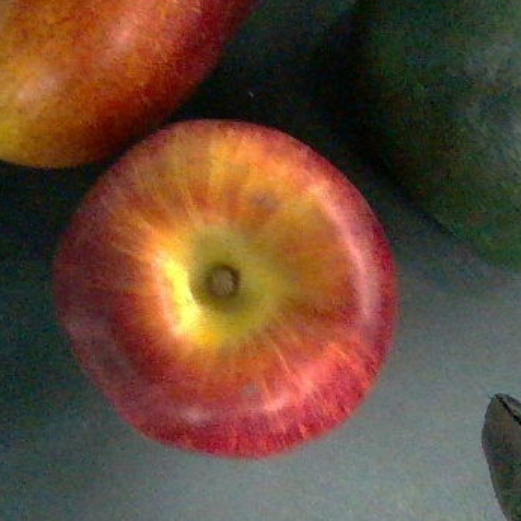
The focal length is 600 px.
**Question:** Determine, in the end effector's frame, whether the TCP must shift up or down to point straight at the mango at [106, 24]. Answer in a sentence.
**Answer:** In the gripper's own frame, pointing straight at the mango at [106, 24] requires the gripper to move up.

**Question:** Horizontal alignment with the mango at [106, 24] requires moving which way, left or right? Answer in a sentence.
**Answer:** For alignment with the mango at [106, 24], the direction of travel is left.

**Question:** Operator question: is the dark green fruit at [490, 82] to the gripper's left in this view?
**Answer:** No.

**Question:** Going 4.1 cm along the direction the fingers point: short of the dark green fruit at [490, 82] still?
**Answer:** Yes.

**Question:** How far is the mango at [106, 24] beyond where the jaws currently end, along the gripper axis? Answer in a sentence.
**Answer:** Moving straight along its axis, the tool tip reaches the level of the mango at [106, 24] after 2.5 in.

